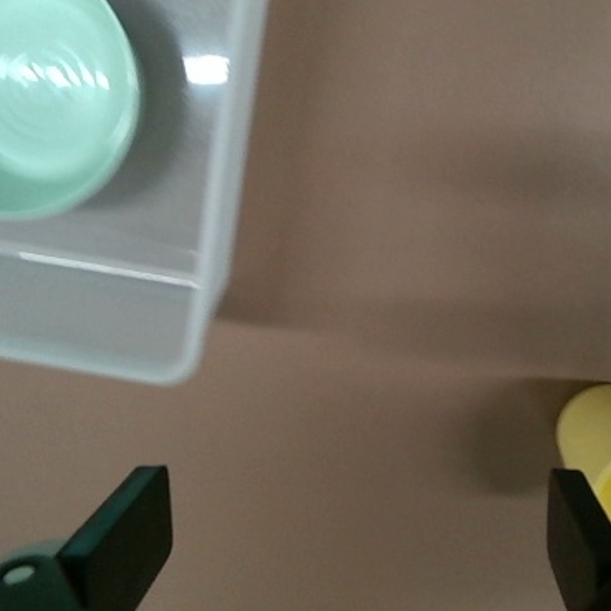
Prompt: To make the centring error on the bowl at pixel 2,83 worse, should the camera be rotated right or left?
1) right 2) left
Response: 1

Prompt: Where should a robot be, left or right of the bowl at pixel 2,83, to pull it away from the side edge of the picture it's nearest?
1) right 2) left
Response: 1

